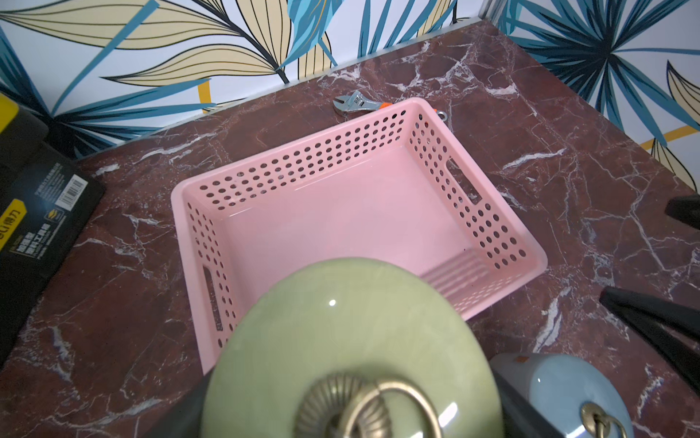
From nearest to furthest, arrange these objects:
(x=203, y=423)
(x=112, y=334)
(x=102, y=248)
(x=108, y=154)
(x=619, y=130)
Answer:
1. (x=203, y=423)
2. (x=112, y=334)
3. (x=102, y=248)
4. (x=108, y=154)
5. (x=619, y=130)

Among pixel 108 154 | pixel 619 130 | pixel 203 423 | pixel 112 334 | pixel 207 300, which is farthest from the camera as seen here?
pixel 619 130

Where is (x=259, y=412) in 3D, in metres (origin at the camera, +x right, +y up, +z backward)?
(-0.022, -0.045, -0.060)

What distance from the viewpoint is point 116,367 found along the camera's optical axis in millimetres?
277

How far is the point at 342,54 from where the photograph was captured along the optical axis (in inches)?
20.19

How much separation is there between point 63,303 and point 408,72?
63.3 centimetres

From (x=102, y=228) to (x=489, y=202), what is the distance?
1.695 feet

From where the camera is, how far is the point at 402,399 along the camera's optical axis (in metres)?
0.060

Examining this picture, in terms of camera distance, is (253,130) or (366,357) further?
(253,130)

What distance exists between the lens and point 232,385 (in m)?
0.064

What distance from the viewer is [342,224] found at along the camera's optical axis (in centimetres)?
35.1

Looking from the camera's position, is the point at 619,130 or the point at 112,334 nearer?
the point at 112,334

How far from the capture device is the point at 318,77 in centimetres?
47.9

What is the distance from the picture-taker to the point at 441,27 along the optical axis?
587 millimetres

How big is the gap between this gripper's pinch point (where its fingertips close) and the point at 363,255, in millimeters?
240

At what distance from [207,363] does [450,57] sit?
2.063 ft

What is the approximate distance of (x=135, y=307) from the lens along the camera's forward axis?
0.303 meters

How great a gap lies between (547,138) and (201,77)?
609 mm

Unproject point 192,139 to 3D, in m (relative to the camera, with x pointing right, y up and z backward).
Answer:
(-0.263, 0.123, -0.411)

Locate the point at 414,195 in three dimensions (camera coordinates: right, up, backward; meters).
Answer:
(0.099, 0.031, -0.373)

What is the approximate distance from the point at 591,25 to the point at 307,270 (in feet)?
2.359

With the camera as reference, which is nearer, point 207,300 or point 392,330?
point 392,330

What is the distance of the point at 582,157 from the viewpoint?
41.8 centimetres

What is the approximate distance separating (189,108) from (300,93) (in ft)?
0.661

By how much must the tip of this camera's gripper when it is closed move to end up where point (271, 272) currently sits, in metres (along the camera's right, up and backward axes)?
(-0.102, -0.016, -0.226)

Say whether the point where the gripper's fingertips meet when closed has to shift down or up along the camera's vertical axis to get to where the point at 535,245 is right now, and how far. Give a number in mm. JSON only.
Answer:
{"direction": "up", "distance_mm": 23}

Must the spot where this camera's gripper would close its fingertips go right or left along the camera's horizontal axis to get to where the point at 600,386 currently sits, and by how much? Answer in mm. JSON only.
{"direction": "right", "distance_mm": 209}
